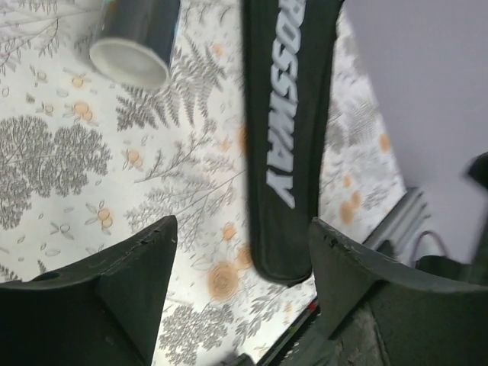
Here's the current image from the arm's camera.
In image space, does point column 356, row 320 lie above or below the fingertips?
In the photo, point column 356, row 320 is below the fingertips.
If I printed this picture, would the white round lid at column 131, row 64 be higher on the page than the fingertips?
Yes.
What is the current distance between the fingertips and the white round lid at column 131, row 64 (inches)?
The white round lid at column 131, row 64 is 7.9 in away.
